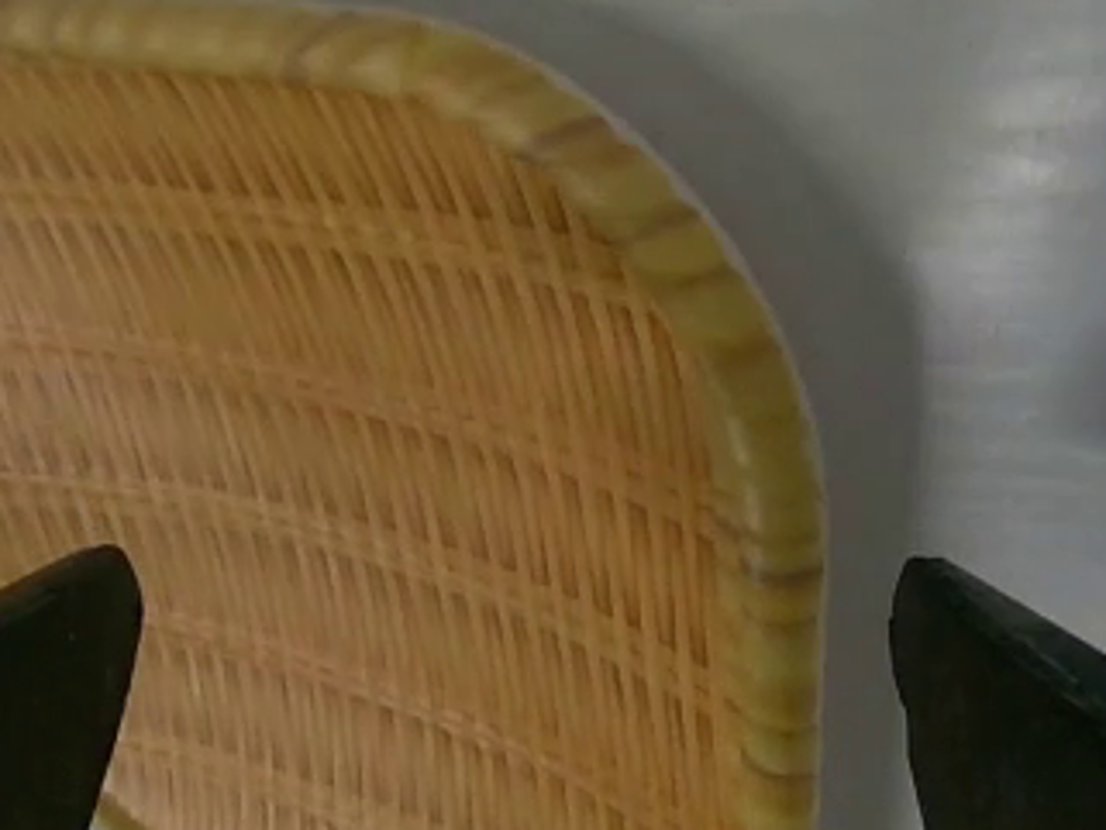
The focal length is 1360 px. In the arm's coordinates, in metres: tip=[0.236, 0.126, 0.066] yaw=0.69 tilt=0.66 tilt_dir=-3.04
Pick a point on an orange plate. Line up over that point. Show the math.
Orange plate: pixel (325, 452)
Going straight down, the gripper lands at: (675, 433)
Gap right in the picture ≈ -0.068 m
Gap up in the picture ≈ -0.027 m
Picture right, in the arm's axes = (cos(yaw), sin(yaw)) = (cos(0.69), sin(0.69)) = (0.771, 0.637)
Picture up, in the arm's axes = (-sin(yaw), cos(yaw)) = (-0.637, 0.771)
Move = gap right · picture right + gap up · picture up = -0.068 · (0.771, 0.637) + (-0.027) · (-0.637, 0.771) = (-0.035, -0.064) m
Goal = tip + move = (0.236, 0.126) + (-0.035, -0.064) = (0.201, 0.062) m
Length of the move = √((-0.035)² + (-0.064)²) = 0.073 m
Lined up already (within 0.02 m)? 0.073 ≥ 0.02, so no
